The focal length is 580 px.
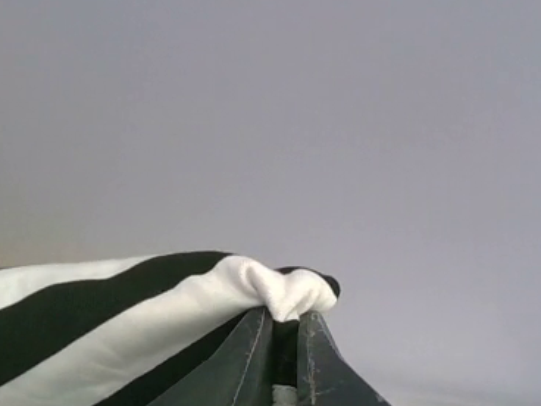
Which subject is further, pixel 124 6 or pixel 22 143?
pixel 22 143

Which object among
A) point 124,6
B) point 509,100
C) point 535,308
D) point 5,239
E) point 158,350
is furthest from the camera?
point 535,308

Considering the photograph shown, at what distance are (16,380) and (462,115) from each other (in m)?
0.32

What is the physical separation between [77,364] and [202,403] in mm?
96

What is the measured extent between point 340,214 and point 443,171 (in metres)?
0.09

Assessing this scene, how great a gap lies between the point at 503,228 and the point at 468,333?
0.19 metres

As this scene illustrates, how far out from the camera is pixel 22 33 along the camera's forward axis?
33.2 centimetres

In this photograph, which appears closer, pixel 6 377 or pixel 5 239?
pixel 6 377

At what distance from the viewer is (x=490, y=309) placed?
0.60 metres

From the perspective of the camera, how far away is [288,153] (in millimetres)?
411

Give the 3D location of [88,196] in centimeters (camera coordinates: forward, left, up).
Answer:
(43.3, 13.3, 0.5)

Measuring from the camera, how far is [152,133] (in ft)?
1.28

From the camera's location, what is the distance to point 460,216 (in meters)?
0.47

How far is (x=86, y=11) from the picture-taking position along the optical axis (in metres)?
0.32

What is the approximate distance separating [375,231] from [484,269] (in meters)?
0.14

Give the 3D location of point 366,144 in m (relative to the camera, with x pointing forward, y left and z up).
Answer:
(0.408, -0.069, 0.041)

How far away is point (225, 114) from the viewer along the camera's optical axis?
381 millimetres

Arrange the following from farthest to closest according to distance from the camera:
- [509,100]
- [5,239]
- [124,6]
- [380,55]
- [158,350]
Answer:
1. [5,239]
2. [509,100]
3. [380,55]
4. [124,6]
5. [158,350]

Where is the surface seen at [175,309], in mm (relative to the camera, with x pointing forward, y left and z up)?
(161, 26, -30)

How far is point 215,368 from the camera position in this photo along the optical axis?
0.10 m

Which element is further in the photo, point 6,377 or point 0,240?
point 0,240

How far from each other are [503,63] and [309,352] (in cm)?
31.4

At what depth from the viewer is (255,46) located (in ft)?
1.13
